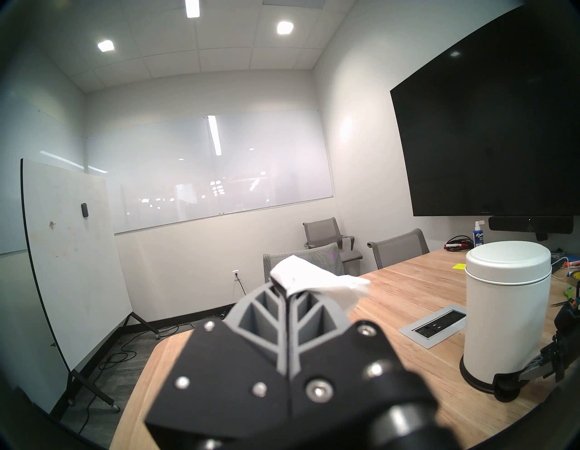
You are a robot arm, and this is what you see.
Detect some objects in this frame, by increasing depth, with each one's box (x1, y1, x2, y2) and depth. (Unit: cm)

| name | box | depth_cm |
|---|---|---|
| blue spray bottle | [473, 220, 485, 247] | 103.2 |
| gray mesh chair | [263, 242, 345, 282] | 126.1 |
| gray mesh chair | [367, 228, 429, 269] | 129.0 |
| rolling whiteboard | [87, 110, 333, 233] | 247.2 |
| gray mesh chair | [303, 217, 362, 263] | 274.9 |

